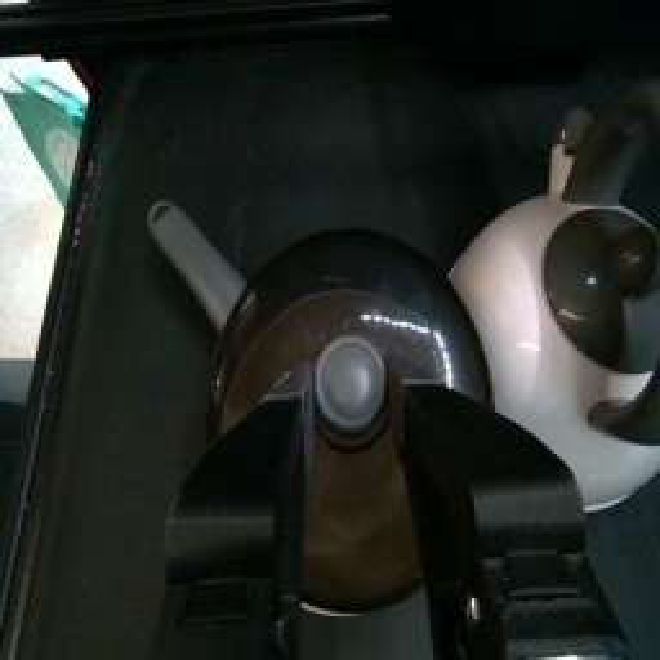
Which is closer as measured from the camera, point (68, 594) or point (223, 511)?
point (223, 511)

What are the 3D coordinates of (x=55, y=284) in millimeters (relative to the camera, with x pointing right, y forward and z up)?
(-209, 305, 27)

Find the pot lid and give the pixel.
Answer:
[359, 349]

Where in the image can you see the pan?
(261, 323)

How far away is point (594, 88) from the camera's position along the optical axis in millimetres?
344

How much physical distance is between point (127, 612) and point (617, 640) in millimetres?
241

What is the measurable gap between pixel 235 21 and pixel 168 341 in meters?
0.25

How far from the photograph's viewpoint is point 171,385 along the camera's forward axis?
0.27 metres

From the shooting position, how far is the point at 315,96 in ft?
1.19

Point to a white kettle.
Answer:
(573,323)

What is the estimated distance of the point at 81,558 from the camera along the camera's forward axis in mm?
237

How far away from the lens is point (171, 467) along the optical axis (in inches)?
9.95

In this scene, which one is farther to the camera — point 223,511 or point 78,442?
point 78,442

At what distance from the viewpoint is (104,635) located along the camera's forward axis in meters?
0.22

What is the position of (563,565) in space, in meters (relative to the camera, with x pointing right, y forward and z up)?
(0.041, 0.070, -0.031)

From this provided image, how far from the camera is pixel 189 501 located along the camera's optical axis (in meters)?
0.07

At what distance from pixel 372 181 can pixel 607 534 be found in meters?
0.23

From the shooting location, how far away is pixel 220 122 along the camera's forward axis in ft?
1.18

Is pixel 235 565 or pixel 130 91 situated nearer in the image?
pixel 235 565
